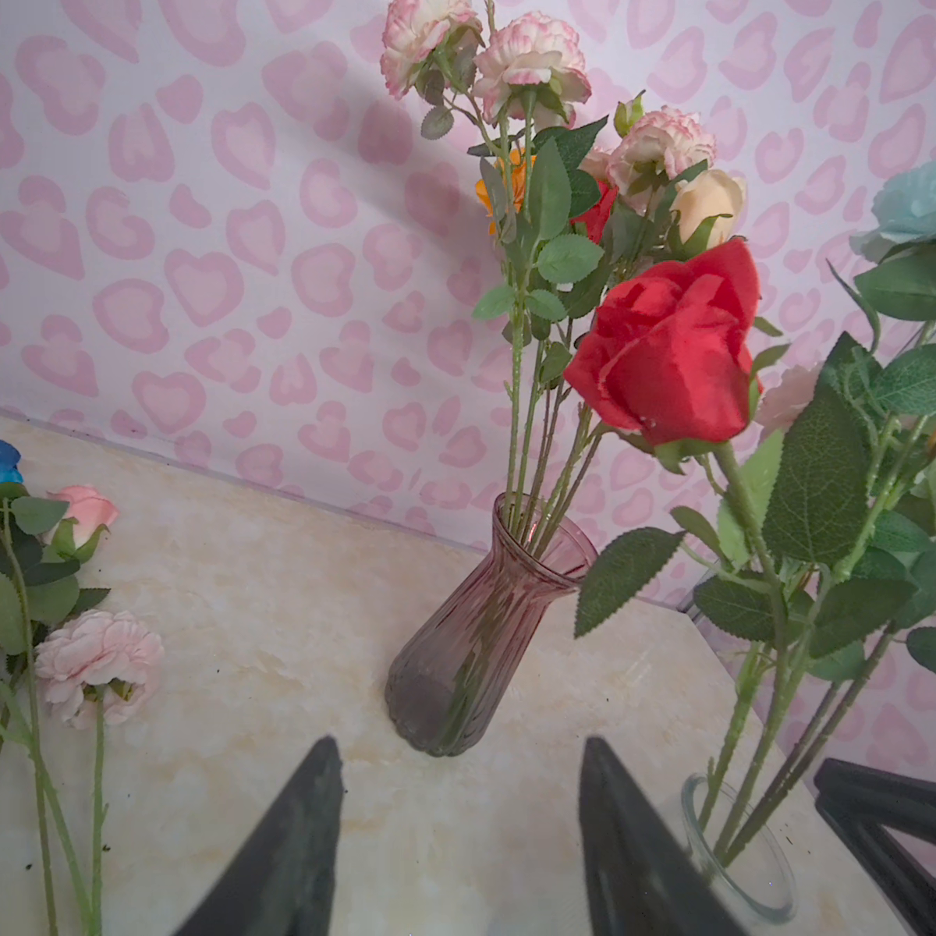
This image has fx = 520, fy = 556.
Is the purple vase at [473, 641] to your left, gripper-wise?
Answer: no
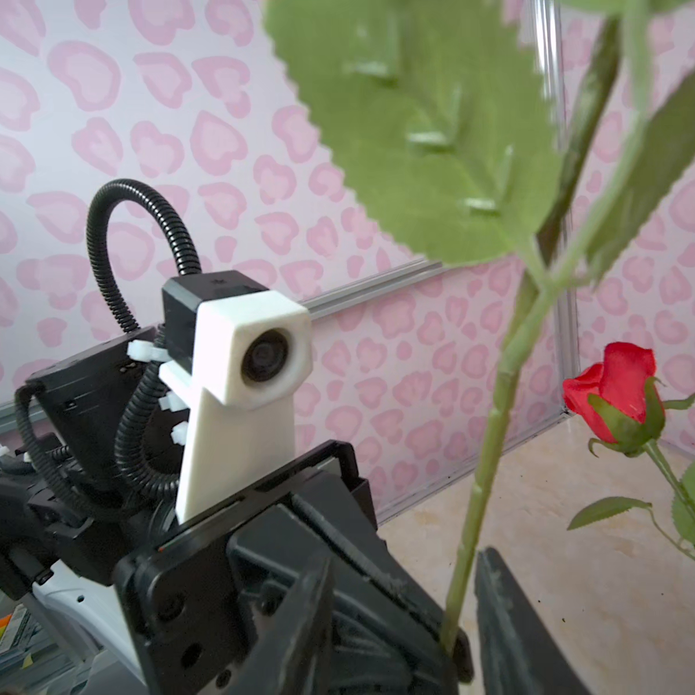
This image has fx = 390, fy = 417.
Is the red rose at [617, 386] to your left, gripper-wise?
Answer: no
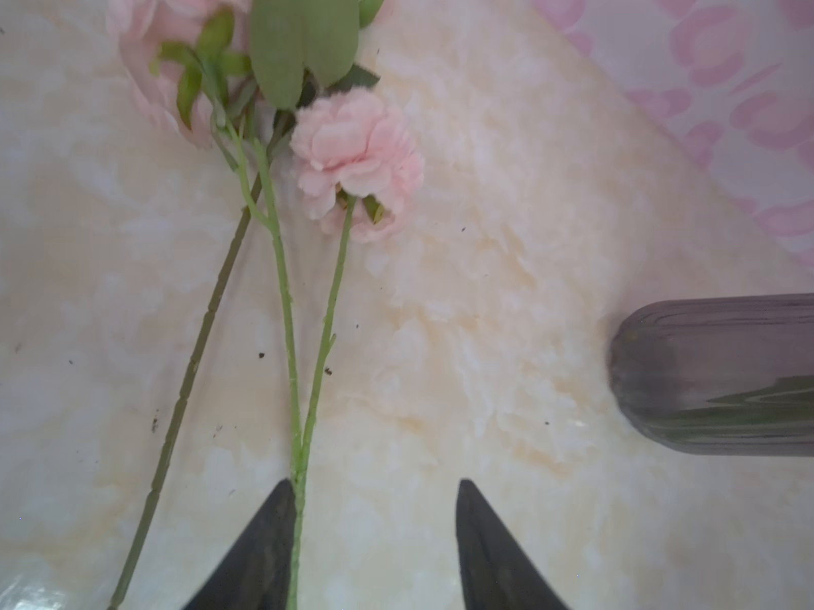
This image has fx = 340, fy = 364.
Is the darker stem at [190, 379] to your left, gripper-wise?
Answer: yes
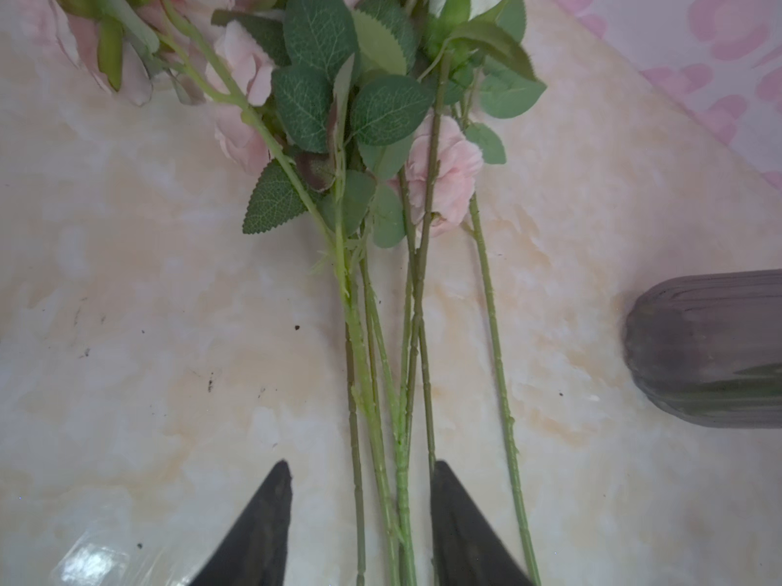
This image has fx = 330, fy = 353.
Is the ribbed mauve vase at [734, 349] to your left, gripper-wise?
Answer: no
